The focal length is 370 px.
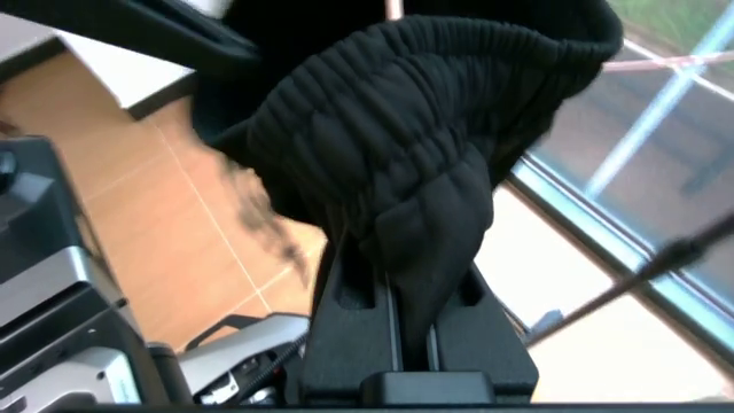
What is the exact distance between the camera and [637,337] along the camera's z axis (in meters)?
1.039

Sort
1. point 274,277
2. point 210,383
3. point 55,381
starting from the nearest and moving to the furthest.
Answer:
point 55,381, point 210,383, point 274,277

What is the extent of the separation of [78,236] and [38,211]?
59 millimetres

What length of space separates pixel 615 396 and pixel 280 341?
2.988 ft

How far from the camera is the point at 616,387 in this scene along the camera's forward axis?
100.0cm

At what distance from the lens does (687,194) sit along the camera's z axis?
105.8 cm

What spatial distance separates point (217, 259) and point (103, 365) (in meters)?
0.978

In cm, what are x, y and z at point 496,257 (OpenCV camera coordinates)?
(41.4, 15.8, 119.1)

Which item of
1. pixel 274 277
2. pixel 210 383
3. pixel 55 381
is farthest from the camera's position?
pixel 274 277

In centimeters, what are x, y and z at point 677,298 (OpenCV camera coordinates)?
(90.2, 26.4, 107.1)

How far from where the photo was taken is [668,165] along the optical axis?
103.8 cm

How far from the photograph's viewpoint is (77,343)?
0.374 meters

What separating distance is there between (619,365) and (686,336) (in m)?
0.209

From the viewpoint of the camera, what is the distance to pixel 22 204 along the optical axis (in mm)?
424

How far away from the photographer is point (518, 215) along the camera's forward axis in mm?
1239

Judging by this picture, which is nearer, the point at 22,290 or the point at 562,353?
the point at 22,290

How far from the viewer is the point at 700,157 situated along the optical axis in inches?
37.55

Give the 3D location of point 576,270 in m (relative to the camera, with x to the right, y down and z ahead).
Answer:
(0.645, 0.191, 1.139)

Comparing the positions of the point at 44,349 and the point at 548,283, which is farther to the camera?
the point at 548,283

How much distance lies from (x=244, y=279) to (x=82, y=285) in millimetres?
883

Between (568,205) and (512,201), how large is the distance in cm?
17.9

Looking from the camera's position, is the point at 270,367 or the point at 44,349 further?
the point at 270,367

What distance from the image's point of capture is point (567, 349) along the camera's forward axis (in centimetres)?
105.3
